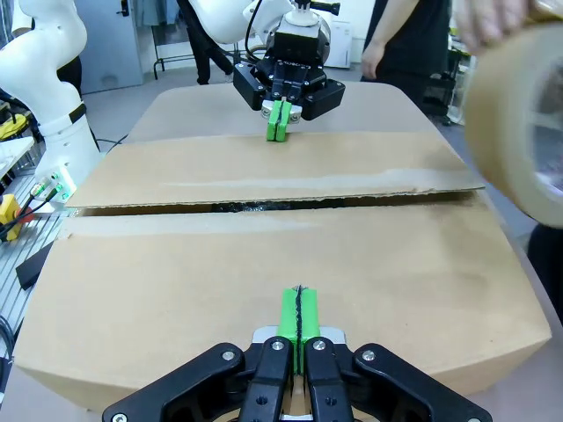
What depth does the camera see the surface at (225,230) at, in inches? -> 8 in
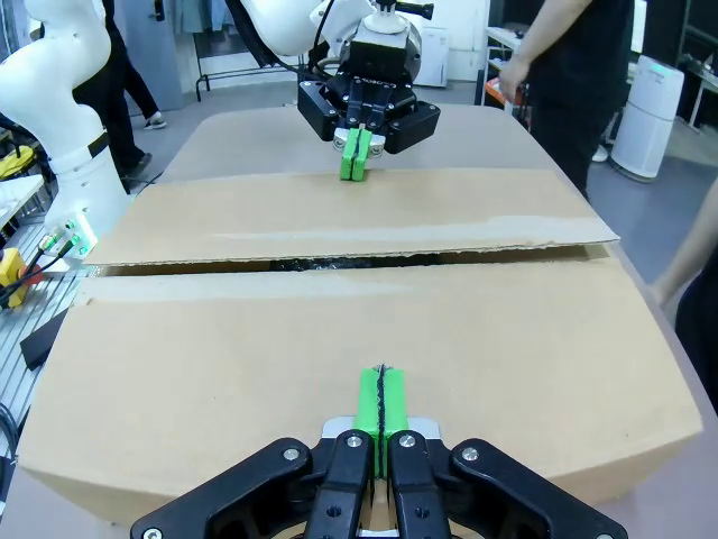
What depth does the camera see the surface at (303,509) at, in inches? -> 4 in
